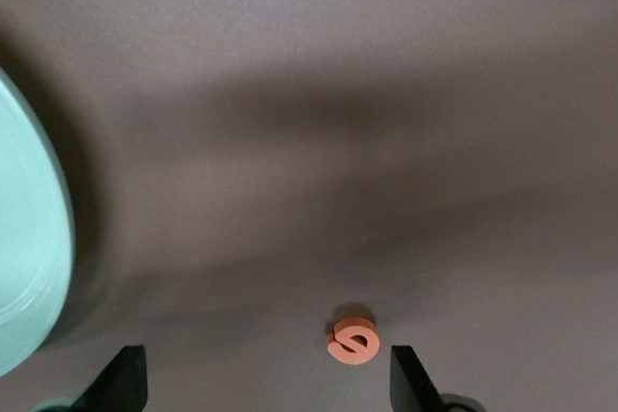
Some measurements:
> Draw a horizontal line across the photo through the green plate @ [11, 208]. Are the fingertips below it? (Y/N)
Y.
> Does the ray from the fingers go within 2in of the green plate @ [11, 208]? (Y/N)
N
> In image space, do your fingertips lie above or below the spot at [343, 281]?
The fingertips appear below the spot at [343, 281] in the 2D image.
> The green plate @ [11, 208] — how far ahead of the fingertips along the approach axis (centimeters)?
1.7cm more.
